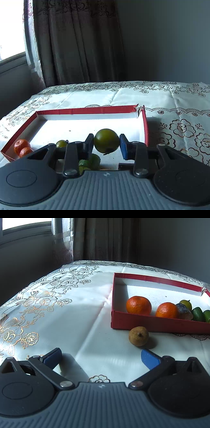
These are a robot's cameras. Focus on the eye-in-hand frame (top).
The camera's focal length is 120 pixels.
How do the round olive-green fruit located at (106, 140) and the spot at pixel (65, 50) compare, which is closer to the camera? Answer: The round olive-green fruit located at (106, 140).
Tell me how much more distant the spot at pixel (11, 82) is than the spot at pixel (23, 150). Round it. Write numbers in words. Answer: Fifty-one centimetres.
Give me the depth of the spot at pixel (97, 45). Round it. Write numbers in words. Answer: Ninety-six centimetres.
